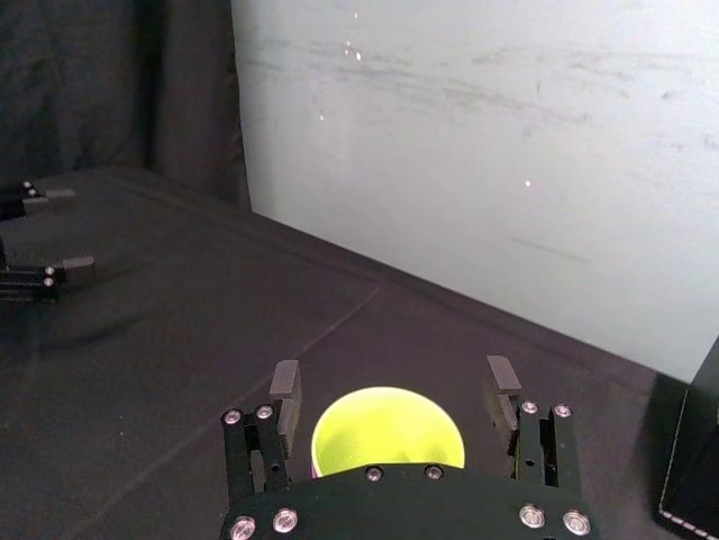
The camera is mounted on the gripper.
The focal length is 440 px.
Seen from the camera, of the point at <610, 430> and the point at <321, 151> the further one is the point at <321, 151>.
The camera is separated from the point at <442, 136> by 685mm.
Measured from the camera, the farther of the point at <613, 134> and the point at <376, 152> is the point at <376, 152>.
The straight-line distance between the point at <558, 284> and the point at <610, 430> is 381mm.
The point at <613, 134> lies at a distance from the point at <187, 329> of about 535mm.
